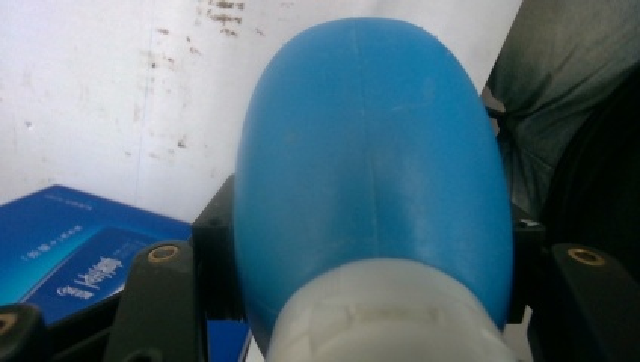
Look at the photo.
Prompt: Which sits further from the lens, the bottle at (370, 151) or the spot at (222, 138)?
Response: the spot at (222, 138)

Prompt: quick check: the spot at (196, 189) or the spot at (391, 213) closer to cam?
Response: the spot at (391, 213)

Prompt: Tell me the distance between the camera and the spot at (254, 159). Use millimeters. No need to be exact. Don't use digits.
Response: seventy-six millimetres

Prompt: I need the depth offset of the spot at (504, 147) relative to the spot at (370, 347), please. Use millimeters. No need to be exact. Don't use digits.
Response: four hundred forty-eight millimetres

Prompt: Measure how far the bottle at (370, 151) and the spot at (196, 189) are from each other. Use millimeters. No need to be exact. Don't use digits.
Response: three hundred three millimetres

